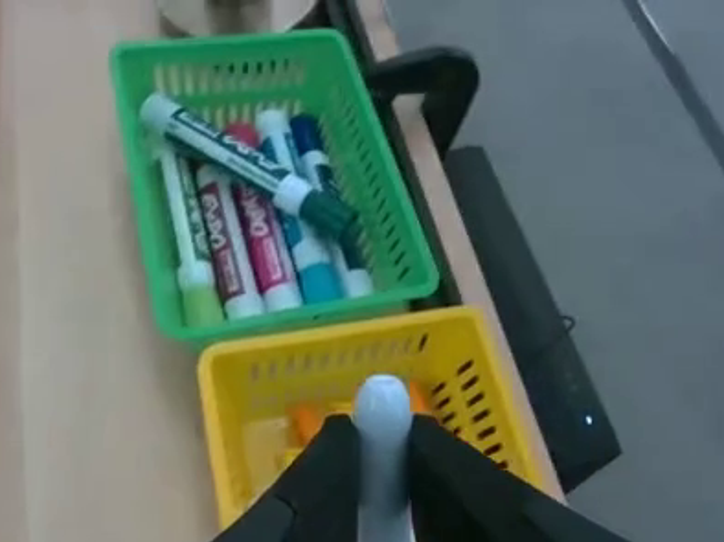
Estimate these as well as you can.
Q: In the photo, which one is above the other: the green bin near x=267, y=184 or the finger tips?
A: The green bin near x=267, y=184.
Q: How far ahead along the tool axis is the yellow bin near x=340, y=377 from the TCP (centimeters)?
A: 13.7 cm.
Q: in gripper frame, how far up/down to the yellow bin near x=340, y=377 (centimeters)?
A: Down: 5.1 cm.
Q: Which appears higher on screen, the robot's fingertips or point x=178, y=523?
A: The robot's fingertips.
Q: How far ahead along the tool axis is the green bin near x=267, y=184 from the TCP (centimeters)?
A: 18.7 cm.
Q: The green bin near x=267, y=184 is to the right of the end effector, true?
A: No.
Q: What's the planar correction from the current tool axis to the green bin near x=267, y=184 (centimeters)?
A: Left: 3.7 cm, up: 2.4 cm.
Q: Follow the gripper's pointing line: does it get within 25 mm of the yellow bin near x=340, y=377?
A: No.
